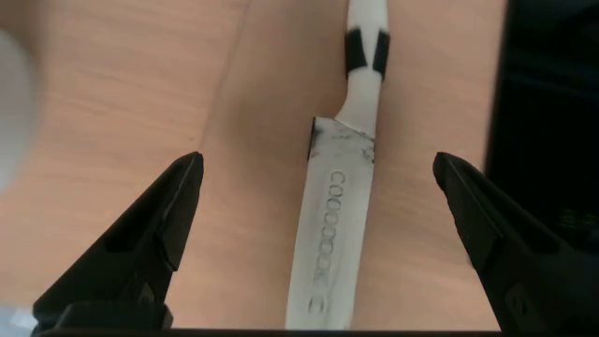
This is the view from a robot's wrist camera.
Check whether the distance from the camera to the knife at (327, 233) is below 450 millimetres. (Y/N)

Y

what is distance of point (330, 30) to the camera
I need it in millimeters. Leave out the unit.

257

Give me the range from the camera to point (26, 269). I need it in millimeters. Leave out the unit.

206

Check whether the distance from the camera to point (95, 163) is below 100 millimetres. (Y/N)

N

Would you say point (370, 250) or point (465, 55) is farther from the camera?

point (465, 55)

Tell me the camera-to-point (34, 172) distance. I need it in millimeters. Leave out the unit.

219

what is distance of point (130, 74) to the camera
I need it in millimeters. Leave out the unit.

240

